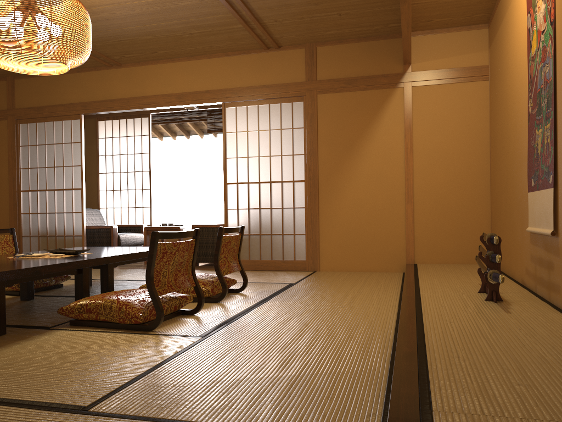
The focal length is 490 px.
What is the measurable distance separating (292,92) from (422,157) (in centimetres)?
158

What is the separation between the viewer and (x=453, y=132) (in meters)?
4.97

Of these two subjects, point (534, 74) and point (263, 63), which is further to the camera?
point (263, 63)

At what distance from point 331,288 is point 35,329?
2.26 meters

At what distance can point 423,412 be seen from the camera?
4.19 ft

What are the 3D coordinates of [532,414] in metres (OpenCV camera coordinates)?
(0.65, 0.50, 1.26)

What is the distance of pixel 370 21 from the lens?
15.6 feet

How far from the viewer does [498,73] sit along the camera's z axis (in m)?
4.36

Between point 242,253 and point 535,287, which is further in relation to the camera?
point 242,253

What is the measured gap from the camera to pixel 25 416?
5.00 feet

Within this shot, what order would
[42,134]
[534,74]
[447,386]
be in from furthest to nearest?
[42,134], [534,74], [447,386]

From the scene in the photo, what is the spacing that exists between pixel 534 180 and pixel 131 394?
2687 mm

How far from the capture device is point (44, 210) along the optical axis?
31.5ft

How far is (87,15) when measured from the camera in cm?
337

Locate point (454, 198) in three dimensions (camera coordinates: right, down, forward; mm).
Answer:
(1770, -231, 4974)

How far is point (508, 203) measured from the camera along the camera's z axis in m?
4.00

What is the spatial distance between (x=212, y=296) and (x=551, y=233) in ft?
7.32

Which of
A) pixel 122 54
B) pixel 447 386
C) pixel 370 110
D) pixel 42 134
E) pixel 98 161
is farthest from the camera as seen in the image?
pixel 42 134

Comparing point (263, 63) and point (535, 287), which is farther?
point (263, 63)

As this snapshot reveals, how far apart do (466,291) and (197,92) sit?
12.6 feet

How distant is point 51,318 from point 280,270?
285 centimetres

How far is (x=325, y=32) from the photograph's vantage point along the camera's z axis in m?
5.03

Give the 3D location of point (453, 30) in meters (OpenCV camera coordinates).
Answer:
(1.76, -1.93, 4.95)
